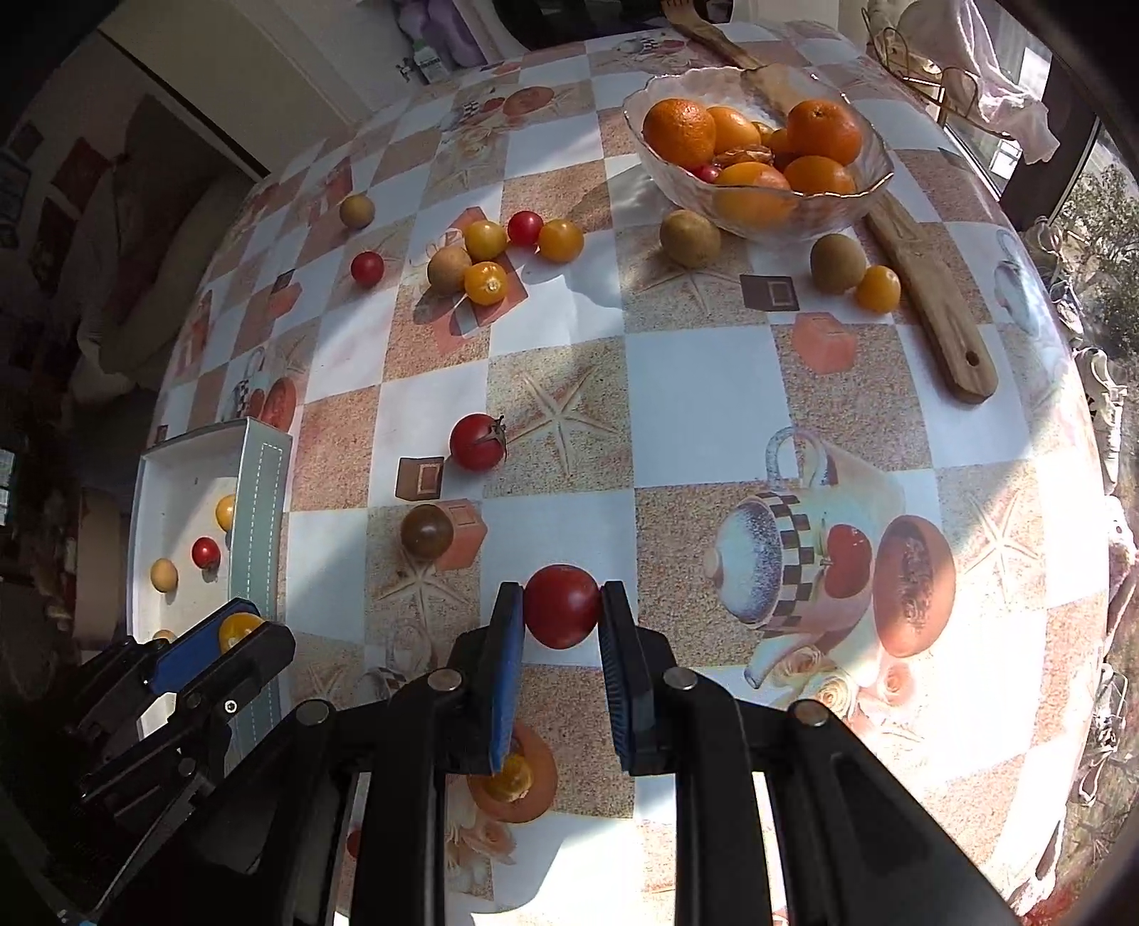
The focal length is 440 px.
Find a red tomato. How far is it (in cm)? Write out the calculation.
Position in the image: (480, 435)
Endpoints: (478, 413), (478, 471)
Size in the image = 471 − 413 = 58 px
Actual size ≈ 2.3 cm
Distance = focal length × actual size ÷ size in the image = 440 × 2.3 ÷ 58 = 17.4 cm
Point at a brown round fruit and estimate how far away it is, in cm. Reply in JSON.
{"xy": [690, 239], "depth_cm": 15.5}
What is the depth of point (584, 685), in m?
0.153
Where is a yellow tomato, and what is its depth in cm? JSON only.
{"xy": [559, 239], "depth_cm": 18.2}
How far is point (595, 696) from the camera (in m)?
0.151
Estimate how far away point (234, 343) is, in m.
0.287
